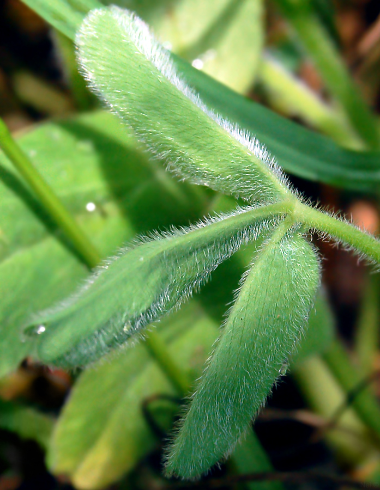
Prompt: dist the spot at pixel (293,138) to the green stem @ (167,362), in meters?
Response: 0.022 meters

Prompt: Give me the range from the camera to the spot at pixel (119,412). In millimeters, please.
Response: 62 millimeters

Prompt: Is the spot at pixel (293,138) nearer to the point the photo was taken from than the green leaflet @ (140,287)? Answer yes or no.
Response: no

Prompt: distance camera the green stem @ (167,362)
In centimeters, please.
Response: 6.0 centimeters

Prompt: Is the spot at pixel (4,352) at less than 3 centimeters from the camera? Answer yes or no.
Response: no

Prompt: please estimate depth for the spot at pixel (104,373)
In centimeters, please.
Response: 6.0 centimeters

